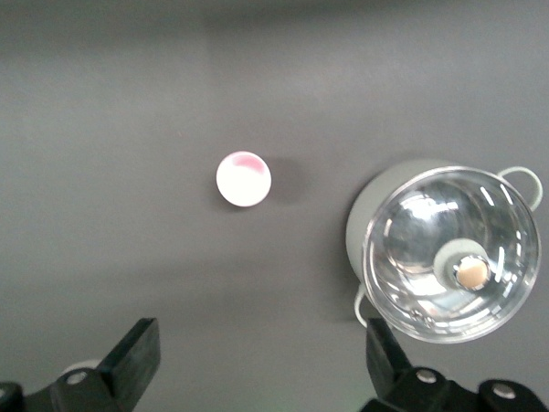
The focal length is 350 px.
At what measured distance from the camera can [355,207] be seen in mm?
563

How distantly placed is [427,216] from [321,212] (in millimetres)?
170

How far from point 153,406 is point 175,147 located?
19.23 inches

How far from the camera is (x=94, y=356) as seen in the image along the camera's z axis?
0.65 meters

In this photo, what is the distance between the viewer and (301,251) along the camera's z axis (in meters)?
0.61

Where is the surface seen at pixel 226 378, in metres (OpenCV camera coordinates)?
(-0.088, 0.322, 0.656)

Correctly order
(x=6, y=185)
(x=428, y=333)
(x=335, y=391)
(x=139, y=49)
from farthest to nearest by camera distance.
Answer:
(x=335, y=391), (x=6, y=185), (x=139, y=49), (x=428, y=333)

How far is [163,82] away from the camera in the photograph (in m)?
0.56

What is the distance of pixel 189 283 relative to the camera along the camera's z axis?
62.4 cm

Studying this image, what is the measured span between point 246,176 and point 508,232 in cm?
40.7

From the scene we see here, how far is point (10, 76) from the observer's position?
56.5 centimetres

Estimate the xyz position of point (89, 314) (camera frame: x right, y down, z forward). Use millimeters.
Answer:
(-332, 196, 637)

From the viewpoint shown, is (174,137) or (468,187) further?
(174,137)

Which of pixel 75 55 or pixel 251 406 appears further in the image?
pixel 251 406

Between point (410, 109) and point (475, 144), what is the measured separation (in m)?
0.12

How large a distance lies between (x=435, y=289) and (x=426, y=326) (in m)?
0.09

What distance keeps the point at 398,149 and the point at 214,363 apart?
0.50m

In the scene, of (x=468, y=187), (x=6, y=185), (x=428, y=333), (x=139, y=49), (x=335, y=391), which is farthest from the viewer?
(x=335, y=391)

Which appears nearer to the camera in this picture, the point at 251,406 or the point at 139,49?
the point at 139,49

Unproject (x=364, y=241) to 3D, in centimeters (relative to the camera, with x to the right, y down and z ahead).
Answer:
(12.1, 4.8, 47.6)

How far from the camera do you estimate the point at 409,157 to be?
57.9 centimetres

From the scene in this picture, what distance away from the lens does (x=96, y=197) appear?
598 millimetres

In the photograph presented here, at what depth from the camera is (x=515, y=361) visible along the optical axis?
64.0 centimetres
